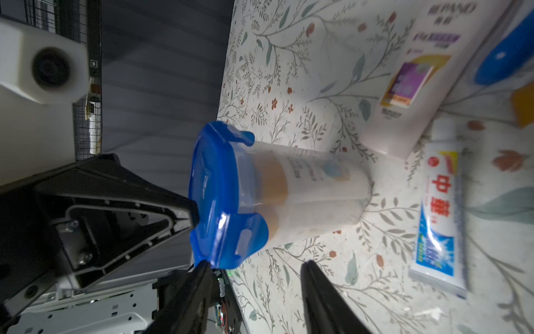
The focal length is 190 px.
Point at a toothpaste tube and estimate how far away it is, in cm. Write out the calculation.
Position in the image: (436, 268)
Edge pixels: (431, 142), (438, 288)
Span in pixels = √((438 - 431)² + (288 - 142)²) = 146 px
Real span ≈ 9.2 cm
Distance = focal length × real span / span in pixels = 190 × 9.2 / 146 = 12.0 cm
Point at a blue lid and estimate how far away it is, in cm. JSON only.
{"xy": [229, 235], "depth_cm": 9.7}
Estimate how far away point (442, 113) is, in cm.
13.4
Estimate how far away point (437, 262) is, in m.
0.124
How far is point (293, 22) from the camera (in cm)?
28.0
